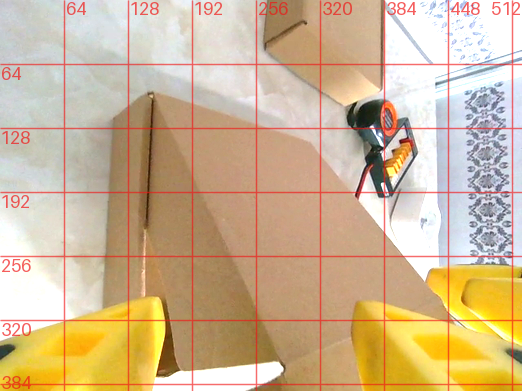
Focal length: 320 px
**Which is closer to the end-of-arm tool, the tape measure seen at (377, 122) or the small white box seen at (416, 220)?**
the tape measure

